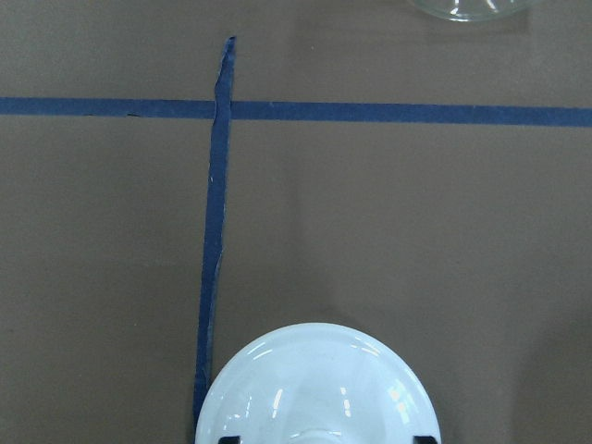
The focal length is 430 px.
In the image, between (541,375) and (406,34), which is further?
(406,34)

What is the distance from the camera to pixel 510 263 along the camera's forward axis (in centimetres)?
20.6

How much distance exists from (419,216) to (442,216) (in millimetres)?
11

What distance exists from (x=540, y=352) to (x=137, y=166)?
0.709ft

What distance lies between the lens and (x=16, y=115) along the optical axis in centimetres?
22.6

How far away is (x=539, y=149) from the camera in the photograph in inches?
8.32

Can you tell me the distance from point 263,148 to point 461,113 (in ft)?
0.330

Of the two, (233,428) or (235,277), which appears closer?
(233,428)

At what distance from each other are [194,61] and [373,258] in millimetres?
137

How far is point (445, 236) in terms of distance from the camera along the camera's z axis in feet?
0.684

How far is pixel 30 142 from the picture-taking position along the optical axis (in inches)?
8.83

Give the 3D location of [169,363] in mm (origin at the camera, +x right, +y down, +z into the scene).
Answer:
(-61, 67, 208)

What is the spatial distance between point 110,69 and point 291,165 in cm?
10.9

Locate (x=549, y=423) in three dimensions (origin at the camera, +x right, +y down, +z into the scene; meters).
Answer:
(0.116, 0.091, 0.197)

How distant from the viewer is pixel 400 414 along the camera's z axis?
188 millimetres

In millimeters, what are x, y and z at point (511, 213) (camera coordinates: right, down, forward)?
(104, -5, 208)

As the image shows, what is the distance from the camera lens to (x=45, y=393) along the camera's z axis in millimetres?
209

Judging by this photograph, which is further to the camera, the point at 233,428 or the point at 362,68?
the point at 362,68

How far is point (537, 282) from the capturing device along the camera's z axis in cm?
20.4

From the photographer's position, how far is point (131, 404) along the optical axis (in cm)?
20.6

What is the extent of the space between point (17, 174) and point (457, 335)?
235 mm
